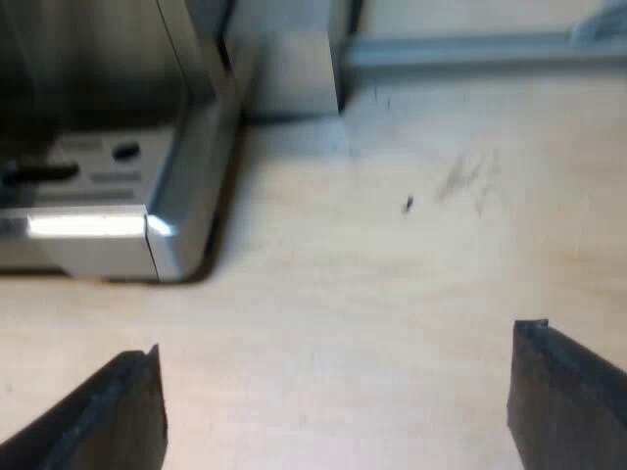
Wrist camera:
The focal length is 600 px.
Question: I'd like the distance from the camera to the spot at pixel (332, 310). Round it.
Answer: 37 cm.

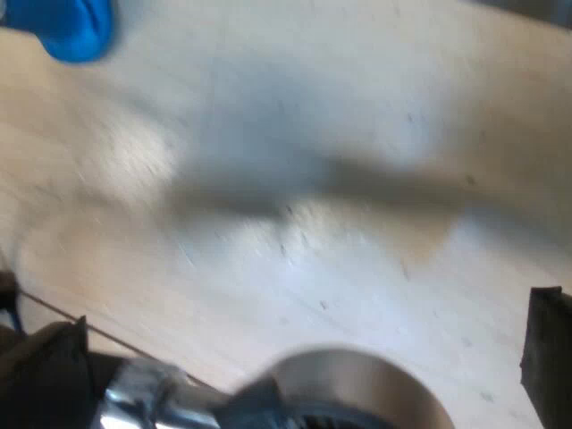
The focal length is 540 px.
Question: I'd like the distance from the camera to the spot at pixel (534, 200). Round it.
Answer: 27 cm.

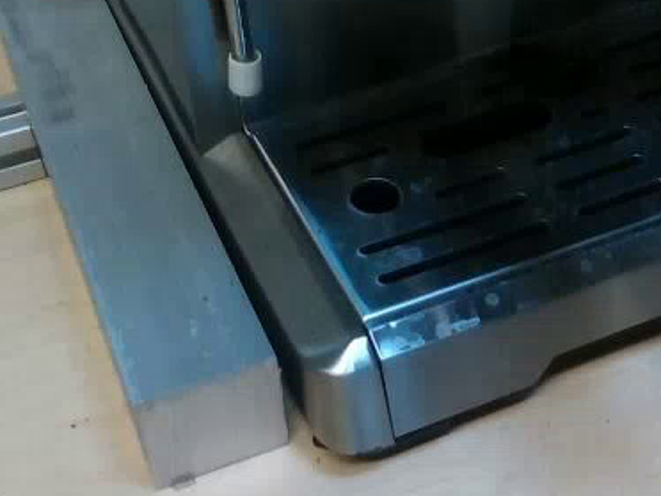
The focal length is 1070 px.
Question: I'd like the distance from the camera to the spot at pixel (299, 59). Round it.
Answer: 42 cm.

